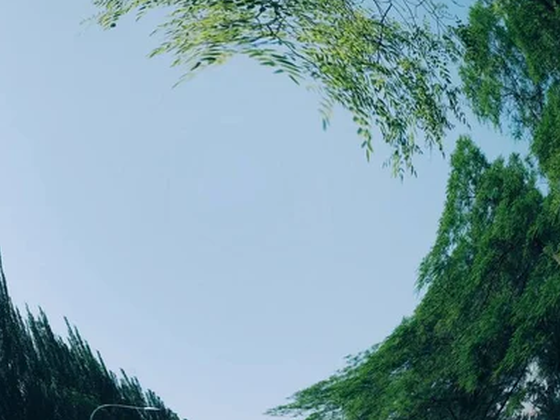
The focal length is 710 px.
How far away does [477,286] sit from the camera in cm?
1813

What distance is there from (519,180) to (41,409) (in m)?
23.8

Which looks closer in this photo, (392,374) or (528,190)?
(528,190)

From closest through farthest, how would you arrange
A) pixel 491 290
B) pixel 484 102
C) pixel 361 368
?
1. pixel 484 102
2. pixel 491 290
3. pixel 361 368

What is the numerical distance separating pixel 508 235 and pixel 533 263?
2.80 ft

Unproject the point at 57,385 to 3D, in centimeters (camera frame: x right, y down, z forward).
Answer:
(-1114, 876, 3527)

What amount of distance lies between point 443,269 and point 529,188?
3887 millimetres

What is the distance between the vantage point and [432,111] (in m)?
9.08

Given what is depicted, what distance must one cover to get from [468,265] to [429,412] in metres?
6.30

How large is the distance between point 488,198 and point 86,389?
97.7 ft

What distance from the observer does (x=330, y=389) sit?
119ft

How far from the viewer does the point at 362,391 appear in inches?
1089

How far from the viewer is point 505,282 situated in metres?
17.5

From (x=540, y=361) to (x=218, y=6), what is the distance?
37.8ft

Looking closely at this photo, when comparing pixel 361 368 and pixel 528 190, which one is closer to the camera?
pixel 528 190

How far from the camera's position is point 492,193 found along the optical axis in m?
19.6

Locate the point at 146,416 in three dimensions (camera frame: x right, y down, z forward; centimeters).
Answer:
(-915, 1408, 4863)

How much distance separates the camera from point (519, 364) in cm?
1548

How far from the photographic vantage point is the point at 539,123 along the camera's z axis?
1320 centimetres

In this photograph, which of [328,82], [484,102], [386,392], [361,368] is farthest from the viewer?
[361,368]

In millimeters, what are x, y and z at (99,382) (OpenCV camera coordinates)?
(-11475, 10954, 44999)

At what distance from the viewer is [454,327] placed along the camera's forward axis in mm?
19692

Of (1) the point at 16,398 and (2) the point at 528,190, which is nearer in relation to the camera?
(2) the point at 528,190
